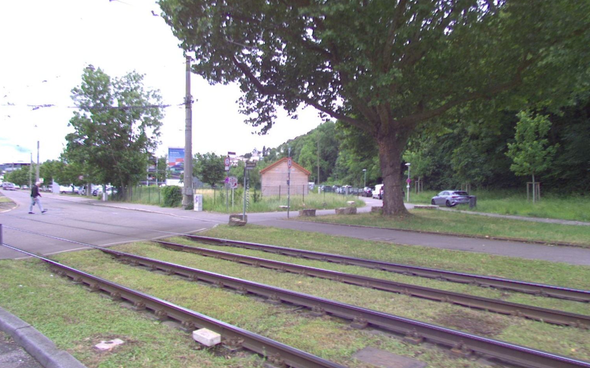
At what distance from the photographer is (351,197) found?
35470 millimetres

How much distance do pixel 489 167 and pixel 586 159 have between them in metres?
9.32

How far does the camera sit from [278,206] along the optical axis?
92.3ft

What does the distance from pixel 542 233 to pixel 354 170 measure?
65.2m

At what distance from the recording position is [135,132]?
4123cm

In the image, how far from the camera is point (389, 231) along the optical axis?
13.6 m

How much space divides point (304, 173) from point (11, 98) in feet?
96.4

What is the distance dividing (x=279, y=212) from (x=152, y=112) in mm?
25768

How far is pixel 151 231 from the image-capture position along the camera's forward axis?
12532 mm

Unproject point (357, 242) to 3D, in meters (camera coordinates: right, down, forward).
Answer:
(1.79, 1.63, 11.14)

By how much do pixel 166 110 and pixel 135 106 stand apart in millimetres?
5992

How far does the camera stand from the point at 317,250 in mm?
9715

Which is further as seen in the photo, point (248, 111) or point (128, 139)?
point (128, 139)

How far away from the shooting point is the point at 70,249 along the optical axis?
8.89m

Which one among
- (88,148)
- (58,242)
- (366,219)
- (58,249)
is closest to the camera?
(58,249)

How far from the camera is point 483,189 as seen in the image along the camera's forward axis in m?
40.2

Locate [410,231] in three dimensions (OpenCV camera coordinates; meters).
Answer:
(4.06, 1.62, 13.69)

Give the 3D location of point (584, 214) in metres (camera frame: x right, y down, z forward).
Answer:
(14.11, 1.45, 18.91)

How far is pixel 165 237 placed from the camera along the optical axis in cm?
1146

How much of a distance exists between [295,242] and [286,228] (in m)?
3.41

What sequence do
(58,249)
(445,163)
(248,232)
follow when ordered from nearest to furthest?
(58,249) < (248,232) < (445,163)

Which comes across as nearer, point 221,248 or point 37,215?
point 221,248
